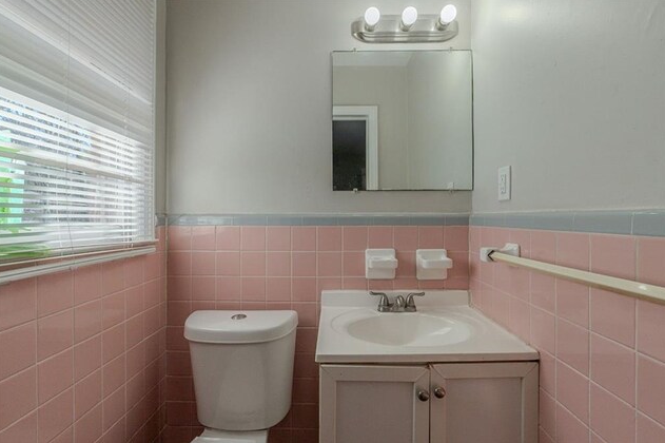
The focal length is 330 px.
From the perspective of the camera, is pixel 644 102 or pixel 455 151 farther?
pixel 455 151

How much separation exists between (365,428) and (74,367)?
2.86 feet

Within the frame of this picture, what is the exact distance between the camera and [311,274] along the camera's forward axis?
1.48 m

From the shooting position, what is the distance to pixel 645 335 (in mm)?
622

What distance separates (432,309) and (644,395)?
0.83 metres

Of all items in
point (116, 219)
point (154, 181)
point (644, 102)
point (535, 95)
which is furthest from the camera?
point (154, 181)

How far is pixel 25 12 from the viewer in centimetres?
81

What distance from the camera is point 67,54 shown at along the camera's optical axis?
0.94 m

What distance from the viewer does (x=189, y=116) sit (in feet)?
4.89

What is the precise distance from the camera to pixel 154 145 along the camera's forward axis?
4.57 ft

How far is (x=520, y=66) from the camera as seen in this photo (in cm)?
108

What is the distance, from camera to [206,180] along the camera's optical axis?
4.90 ft

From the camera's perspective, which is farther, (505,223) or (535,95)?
(505,223)

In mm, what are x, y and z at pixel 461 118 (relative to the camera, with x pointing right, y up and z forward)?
(587, 470, 1493)

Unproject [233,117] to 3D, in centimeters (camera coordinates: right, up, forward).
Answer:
(-45, 47, 149)

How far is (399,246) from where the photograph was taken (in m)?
1.48

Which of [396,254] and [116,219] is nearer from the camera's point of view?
[116,219]

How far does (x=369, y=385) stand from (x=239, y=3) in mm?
1659

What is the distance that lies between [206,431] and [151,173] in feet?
3.48

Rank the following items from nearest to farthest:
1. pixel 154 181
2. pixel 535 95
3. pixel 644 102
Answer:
pixel 644 102 < pixel 535 95 < pixel 154 181

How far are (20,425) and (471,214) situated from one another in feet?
5.37

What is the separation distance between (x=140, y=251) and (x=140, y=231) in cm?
11

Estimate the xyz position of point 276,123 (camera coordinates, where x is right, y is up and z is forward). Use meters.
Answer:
(-0.26, 0.45, 1.49)
